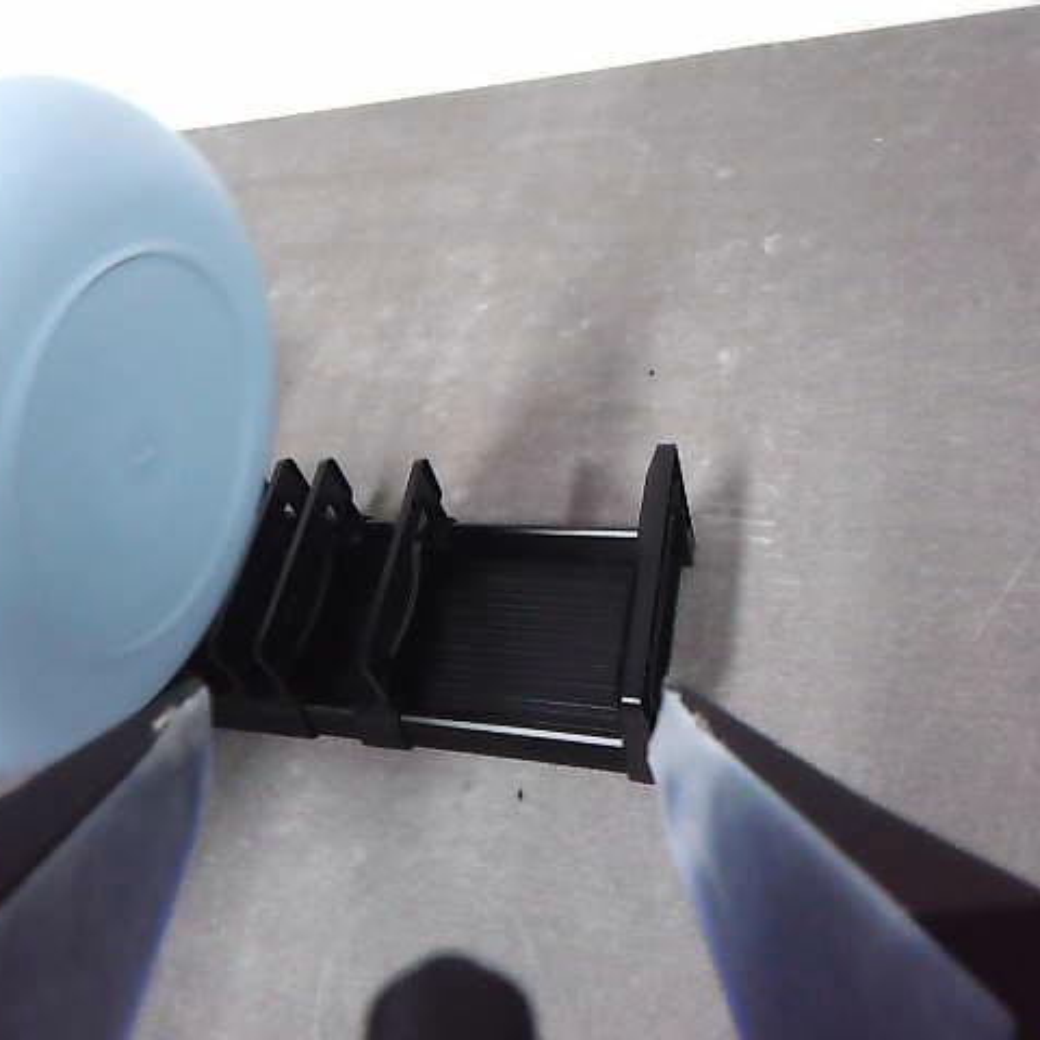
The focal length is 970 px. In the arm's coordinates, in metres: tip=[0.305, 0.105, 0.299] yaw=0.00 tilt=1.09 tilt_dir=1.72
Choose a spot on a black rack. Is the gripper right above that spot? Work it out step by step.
Black rack: pixel (425, 629)
Going straight down, the gripper lands: below the image
Offset right in the image ≈ -0.075 m
Offset up in the image ≈ 0.195 m
Image right, in the arm's axes = (cos(yaw), sin(yaw)) = (cos(0.00), sin(0.00)) = (1.000, 0.000)
Image up, in the arm's axes = (-sin(yaw), cos(yaw)) = (0.000, 1.000)
Move = offset right × image right + offset up × image up = -0.075 × (1.000, 0.000) + 0.195 × (0.000, 1.000) = (-0.075, 0.195) m
Goal = tip + move = (0.305, 0.105) + (-0.075, 0.195) = (0.230, 0.300) m
Distance to move = √((-0.075)² + 0.195²) = 0.209 m
Lined up (within 0.02 m)? 0.209 ≥ 0.02, so no
